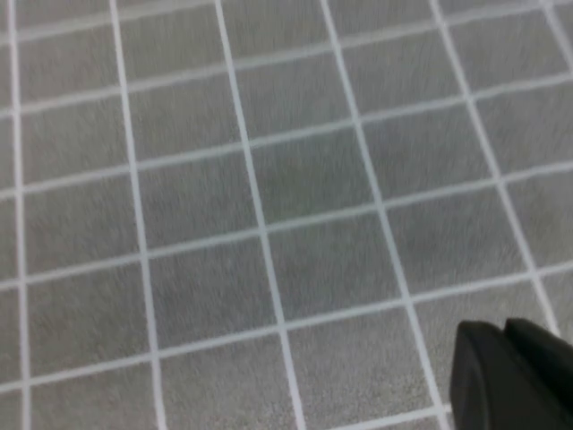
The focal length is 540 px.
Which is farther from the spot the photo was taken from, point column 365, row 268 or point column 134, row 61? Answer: Point column 134, row 61 lies farther out.
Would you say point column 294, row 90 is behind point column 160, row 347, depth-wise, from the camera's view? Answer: yes
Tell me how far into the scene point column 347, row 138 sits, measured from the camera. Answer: Roughly 313 mm.
